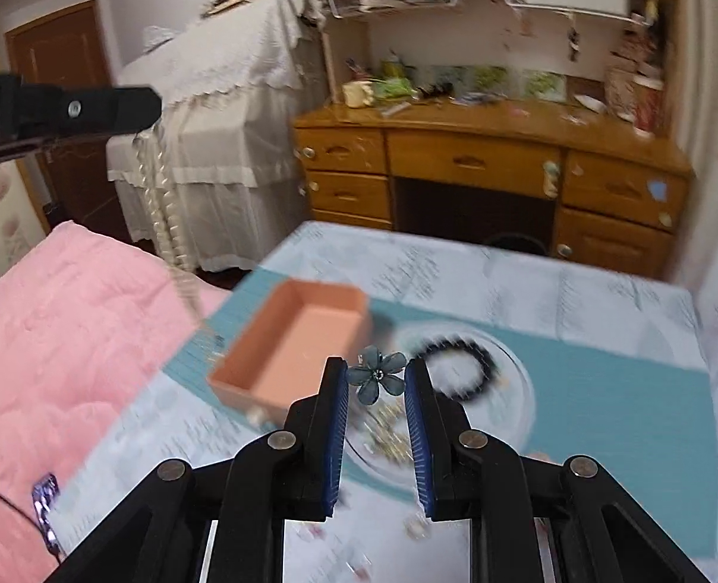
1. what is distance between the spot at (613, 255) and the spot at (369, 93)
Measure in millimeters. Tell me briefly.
About 893 mm.
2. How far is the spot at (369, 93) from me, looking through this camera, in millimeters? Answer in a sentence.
The depth is 1066 mm.
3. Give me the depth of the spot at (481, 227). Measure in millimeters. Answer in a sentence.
Its depth is about 1035 mm.
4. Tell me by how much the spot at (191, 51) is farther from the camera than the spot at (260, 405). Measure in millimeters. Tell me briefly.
About 916 mm further away.
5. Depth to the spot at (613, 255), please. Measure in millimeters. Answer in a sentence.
I'd estimate 809 mm.
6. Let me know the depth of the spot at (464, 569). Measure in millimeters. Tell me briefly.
214 mm, roughly.
